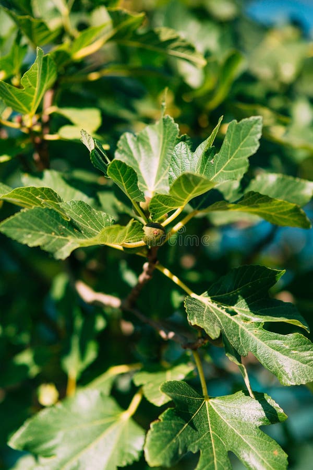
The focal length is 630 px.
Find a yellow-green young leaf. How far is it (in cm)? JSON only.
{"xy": [164, 45], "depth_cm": 87.1}
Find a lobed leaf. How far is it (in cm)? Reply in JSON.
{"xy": [266, 210], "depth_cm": 73.5}
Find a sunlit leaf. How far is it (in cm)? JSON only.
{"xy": [149, 154], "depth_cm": 79.8}
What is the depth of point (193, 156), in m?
0.72
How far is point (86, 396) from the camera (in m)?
0.88
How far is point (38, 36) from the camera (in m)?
0.82
